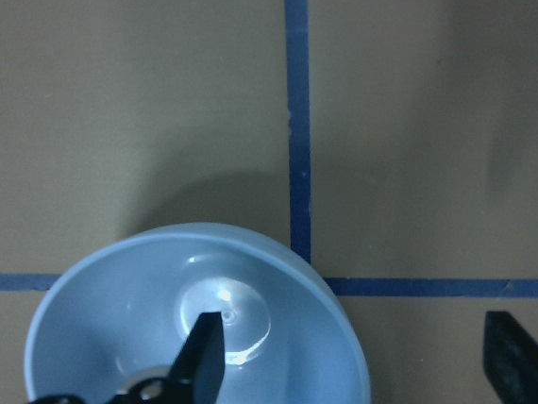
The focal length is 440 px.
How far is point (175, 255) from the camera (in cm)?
20.3
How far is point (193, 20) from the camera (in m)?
0.195
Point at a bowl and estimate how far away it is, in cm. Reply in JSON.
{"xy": [113, 328], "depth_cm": 20.8}
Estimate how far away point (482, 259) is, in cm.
21.6
